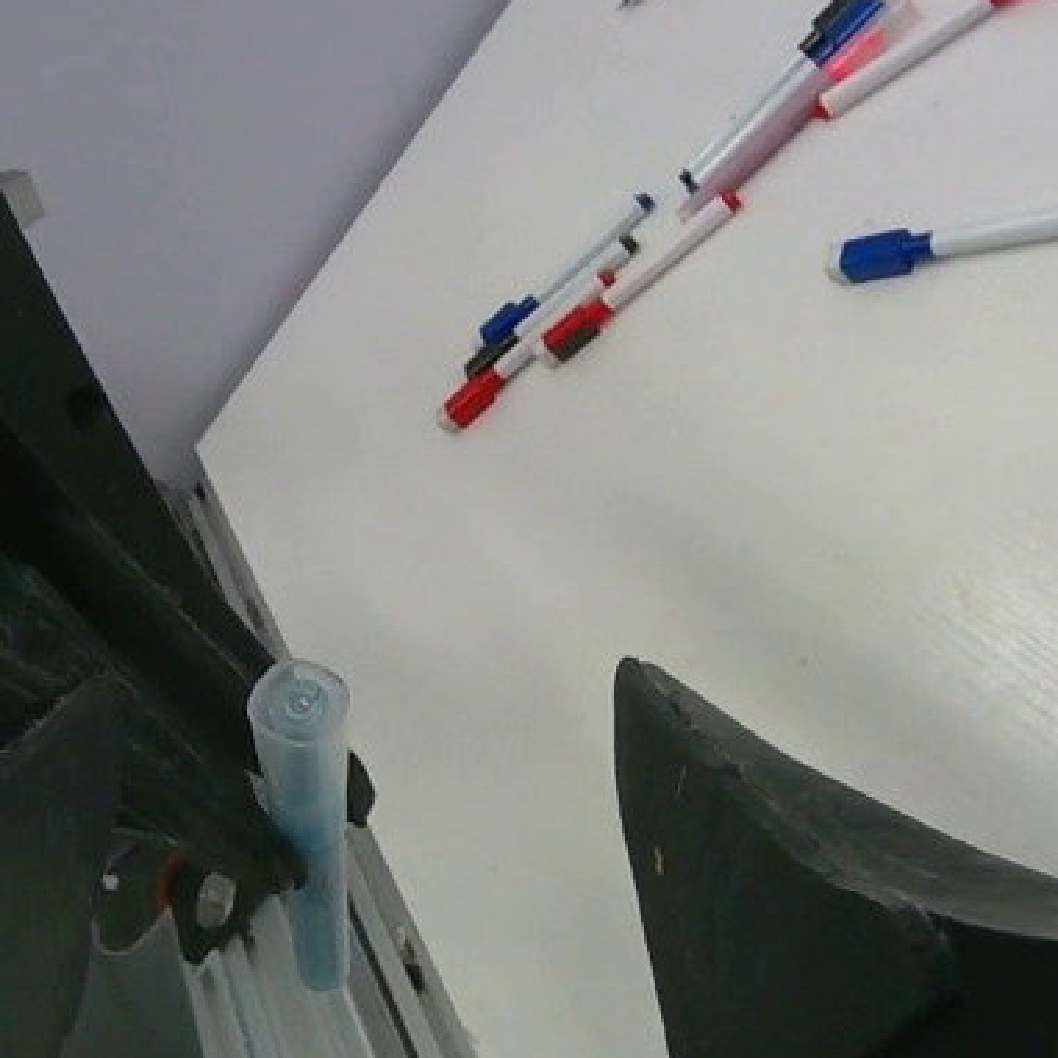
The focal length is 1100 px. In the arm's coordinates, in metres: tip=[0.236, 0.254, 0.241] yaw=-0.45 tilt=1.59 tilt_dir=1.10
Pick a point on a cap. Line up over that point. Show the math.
Cap: pixel (295, 759)
Where the gripper would land: (1006, 1033)
Offset right in the image ~ -0.021 m
Offset up in the image ~ -0.001 m
Image right, in the arm's axes = (cos(yaw), sin(yaw)) = (cos(-0.45), sin(-0.45)) = (0.900, -0.435)
Image up, in the arm's axes = (-sin(yaw), cos(yaw)) = (0.435, 0.900)
Move = offset right * image right + offset up * image up = -0.021 * (0.900, -0.435) + (-0.001) * (0.435, 0.900) = (-0.019, 0.008) m
Goal = tip + move = (0.236, 0.254) + (-0.019, 0.008) = (0.217, 0.262) m
Distance to move = sqrt((-0.019)**2 + 0.008**2) = 0.021 m
Already lined up (within 0.02 m)? 0.021 >= 0.02, so no
